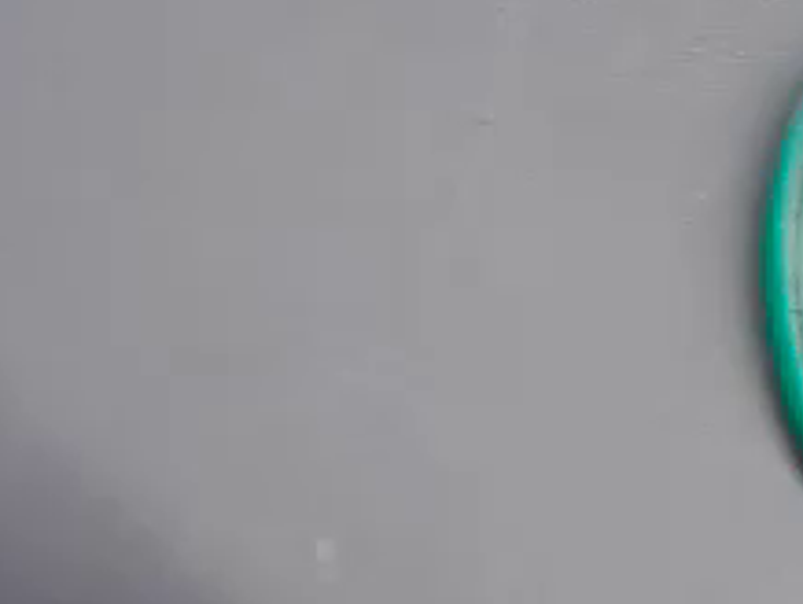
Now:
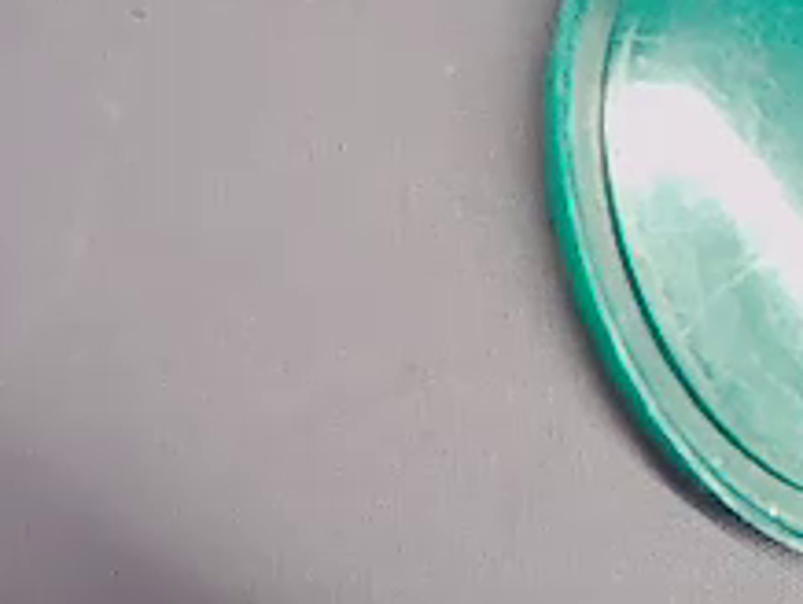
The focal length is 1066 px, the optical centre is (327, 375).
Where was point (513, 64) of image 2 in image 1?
[744, 199]
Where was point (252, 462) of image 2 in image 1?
[556, 475]
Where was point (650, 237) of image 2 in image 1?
out of view
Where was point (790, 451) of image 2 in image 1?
out of view
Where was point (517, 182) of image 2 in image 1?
[743, 286]
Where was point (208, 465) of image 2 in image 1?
[523, 475]
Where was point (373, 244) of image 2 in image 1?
[649, 322]
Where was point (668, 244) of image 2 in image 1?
out of view
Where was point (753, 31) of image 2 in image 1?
out of view
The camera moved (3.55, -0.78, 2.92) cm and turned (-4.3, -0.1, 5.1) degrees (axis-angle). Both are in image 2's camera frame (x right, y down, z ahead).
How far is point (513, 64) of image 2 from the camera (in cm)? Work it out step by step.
Same point in image 1: (744, 199)
Lens distortion: too large to triangulate
Depth by eye ≈ 9.9 cm
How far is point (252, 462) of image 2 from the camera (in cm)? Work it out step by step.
Same point in image 1: (556, 475)
Lens distortion: small
Without the rotation = (556, 475) rotated by (4.3, 0.1, -5.1) degrees = (562, 374)
Parallax in x = 562 − 252 = 310 px
Pixels from centre = 562 − 327 = 235 px
Depth = (focal length × move right − pixels from centre × move ahead) ÷ parallax = (1066 × 3.55 − 235 × 2.92) ÷ 310 = (3784.3 − 686.2) ÷ 310 = 3098.1 ÷ 310 = 10.0 cm
